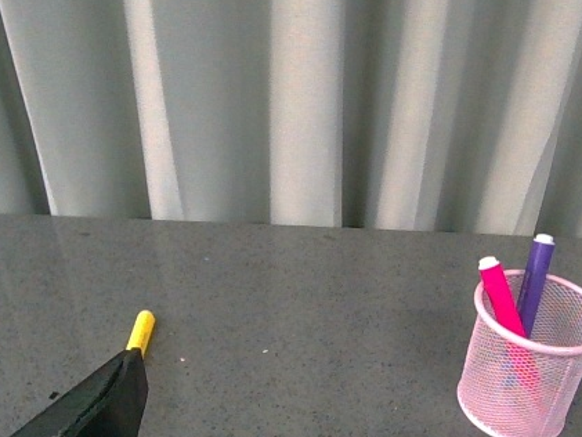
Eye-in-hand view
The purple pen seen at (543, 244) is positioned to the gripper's right.
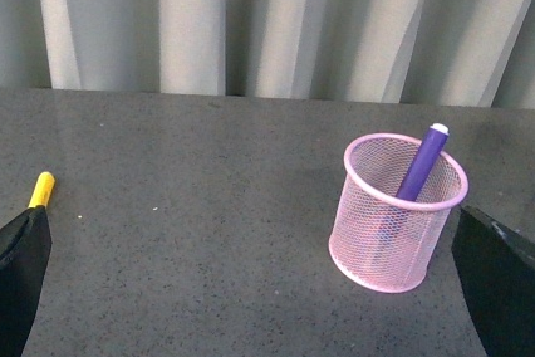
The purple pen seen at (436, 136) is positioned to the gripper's right.
